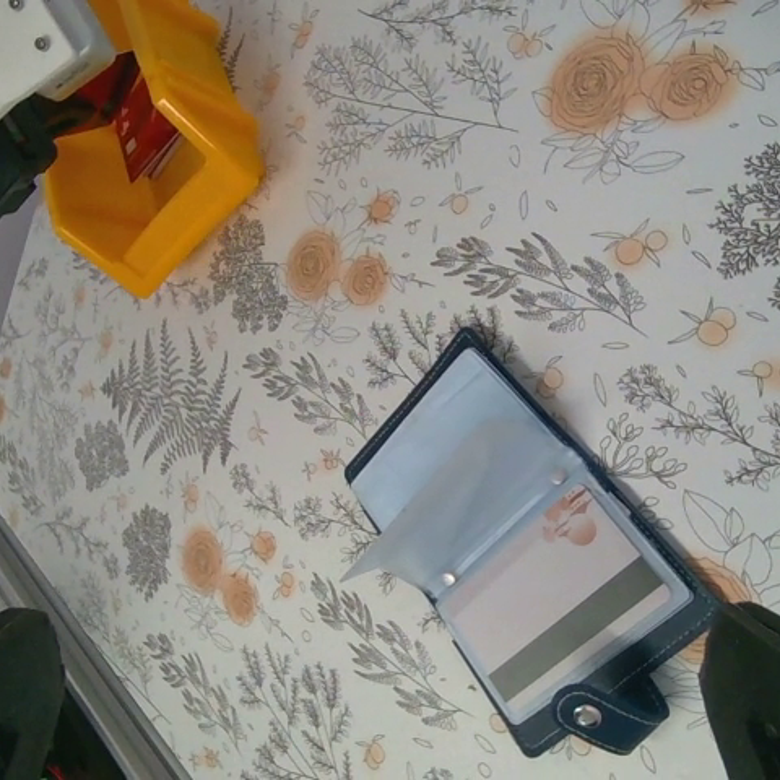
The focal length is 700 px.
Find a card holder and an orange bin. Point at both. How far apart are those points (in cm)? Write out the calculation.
Card holder: at (569, 600), depth ≈ 27.8 cm
Orange bin: at (138, 223), depth ≈ 45.7 cm
Gap in the image plane ≈ 30.3 cm
Depth gap = 45.7 − 27.8 = 17.9 cm
Straight-line distance = √(gap in the image plane² + depth gap²) = √(30.3² + 17.9²) = 35.2 cm
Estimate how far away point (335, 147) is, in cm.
39.1
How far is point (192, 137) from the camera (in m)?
0.379
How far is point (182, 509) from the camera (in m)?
0.452
